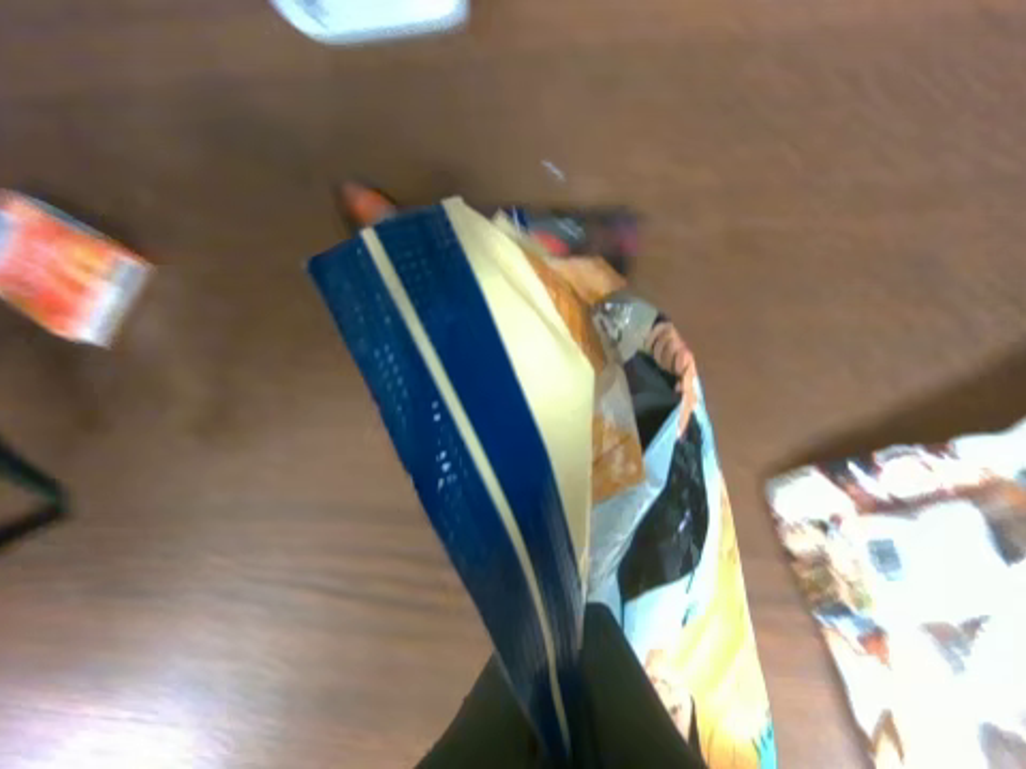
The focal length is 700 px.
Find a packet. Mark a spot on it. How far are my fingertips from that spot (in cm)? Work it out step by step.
Where the fingertips would meet: at (560, 637), depth ≈ 9.5 cm
Packet: at (35, 257), depth ≈ 34.4 cm
Ahead = object depth - fingertip depth = 34.4 - 9.5 = 24.9 cm
Right of the fingertips ≈ -26.4 cm
Down from the fingertips ≈ -9.8 cm
Straight-line distance = √(ahead² + right² + down²) = √(24.9² + (-26.4)² + (-9.8)²) = 37.6 cm
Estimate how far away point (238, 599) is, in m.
0.343
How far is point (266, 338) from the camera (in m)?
0.352
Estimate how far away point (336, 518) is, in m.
0.337
